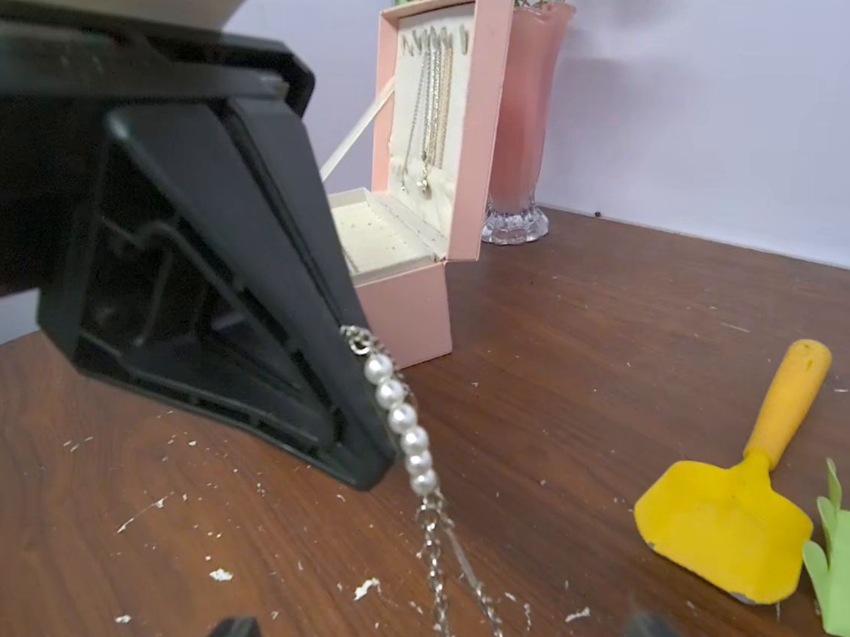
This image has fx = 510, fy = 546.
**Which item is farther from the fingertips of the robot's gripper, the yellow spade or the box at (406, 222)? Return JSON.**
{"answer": "box"}

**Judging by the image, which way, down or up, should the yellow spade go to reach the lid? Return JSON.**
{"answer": "up"}

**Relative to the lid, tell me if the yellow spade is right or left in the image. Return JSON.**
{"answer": "right"}

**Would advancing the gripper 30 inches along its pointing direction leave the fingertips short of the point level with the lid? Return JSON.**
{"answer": false}

